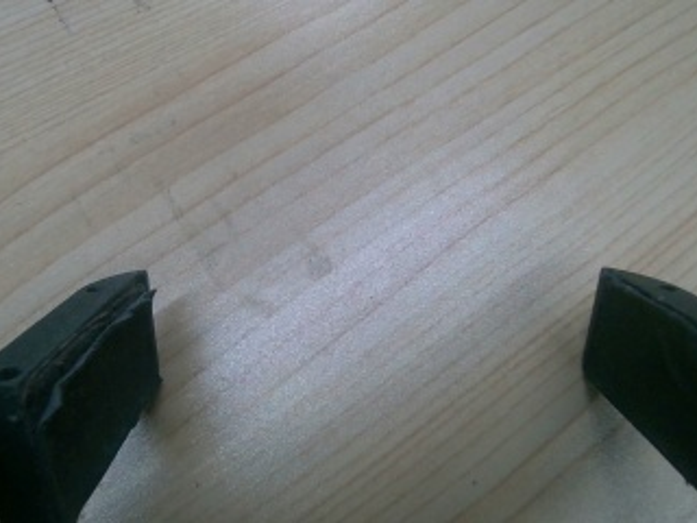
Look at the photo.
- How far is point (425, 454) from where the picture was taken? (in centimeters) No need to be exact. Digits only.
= 10
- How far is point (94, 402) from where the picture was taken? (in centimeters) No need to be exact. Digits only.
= 7
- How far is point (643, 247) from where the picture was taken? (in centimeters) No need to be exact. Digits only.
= 11
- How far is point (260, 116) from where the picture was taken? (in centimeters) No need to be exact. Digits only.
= 12
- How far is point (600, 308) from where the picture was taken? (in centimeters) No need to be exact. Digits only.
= 8
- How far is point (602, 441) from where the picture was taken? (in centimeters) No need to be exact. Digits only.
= 10
